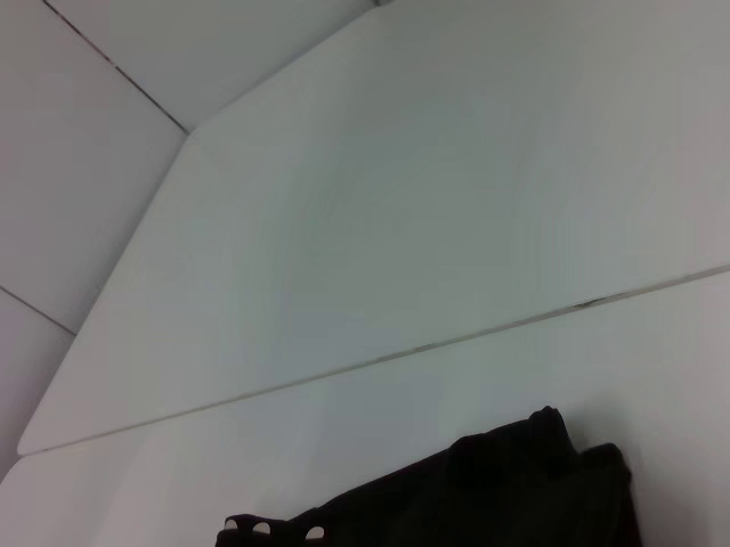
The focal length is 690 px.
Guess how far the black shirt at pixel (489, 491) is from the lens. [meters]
0.313 meters.
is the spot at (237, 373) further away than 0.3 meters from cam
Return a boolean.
true
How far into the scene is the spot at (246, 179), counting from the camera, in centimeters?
Roughly 82.8 centimeters.
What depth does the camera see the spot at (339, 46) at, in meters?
It's about 0.900 meters away.
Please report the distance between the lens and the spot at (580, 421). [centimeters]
Looks like 32.9 centimeters.
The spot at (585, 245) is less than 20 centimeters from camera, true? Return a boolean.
false
